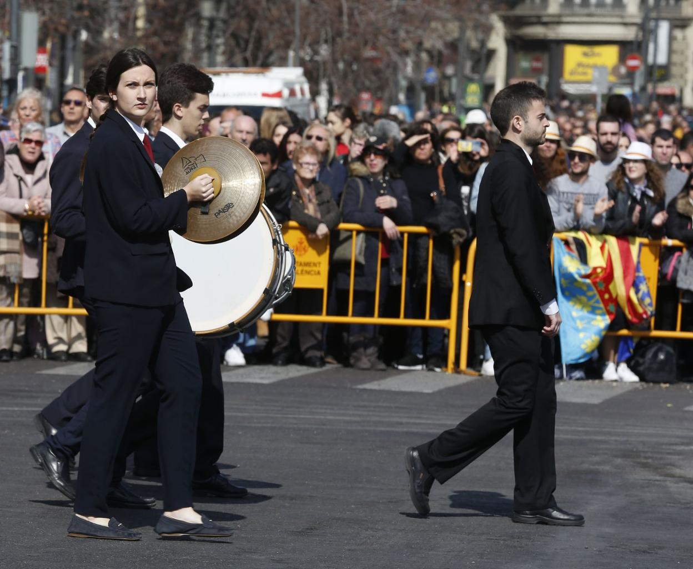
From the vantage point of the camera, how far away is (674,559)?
20.7 feet

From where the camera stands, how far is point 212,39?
22.8m

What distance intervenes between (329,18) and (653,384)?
99.0 ft

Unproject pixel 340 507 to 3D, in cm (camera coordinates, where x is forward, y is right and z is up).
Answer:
(718, -3, -104)

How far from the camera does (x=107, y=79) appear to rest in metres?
6.21

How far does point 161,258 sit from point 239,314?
0.96m

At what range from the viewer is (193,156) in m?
6.20

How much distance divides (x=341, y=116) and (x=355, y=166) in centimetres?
425

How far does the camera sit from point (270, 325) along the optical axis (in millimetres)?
12867

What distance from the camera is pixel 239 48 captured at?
38.6 metres

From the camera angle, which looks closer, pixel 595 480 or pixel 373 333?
pixel 595 480

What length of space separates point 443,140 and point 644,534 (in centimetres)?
756

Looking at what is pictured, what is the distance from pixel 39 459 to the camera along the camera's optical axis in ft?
23.2

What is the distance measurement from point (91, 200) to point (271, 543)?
159 centimetres

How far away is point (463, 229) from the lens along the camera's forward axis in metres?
12.0

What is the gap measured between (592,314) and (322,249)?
2.19 meters

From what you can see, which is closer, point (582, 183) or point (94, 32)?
point (582, 183)

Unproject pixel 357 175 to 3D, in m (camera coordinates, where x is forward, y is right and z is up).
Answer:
(12.30, 0.09, 0.88)

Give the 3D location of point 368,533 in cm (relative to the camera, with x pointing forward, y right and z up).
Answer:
(664, 10, -108)

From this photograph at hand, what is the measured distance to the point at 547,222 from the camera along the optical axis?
6.93 m

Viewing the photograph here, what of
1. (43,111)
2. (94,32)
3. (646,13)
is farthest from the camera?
(646,13)

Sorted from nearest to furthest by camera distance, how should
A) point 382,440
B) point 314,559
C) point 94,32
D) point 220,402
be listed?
point 314,559 < point 220,402 < point 382,440 < point 94,32

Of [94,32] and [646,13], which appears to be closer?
[94,32]
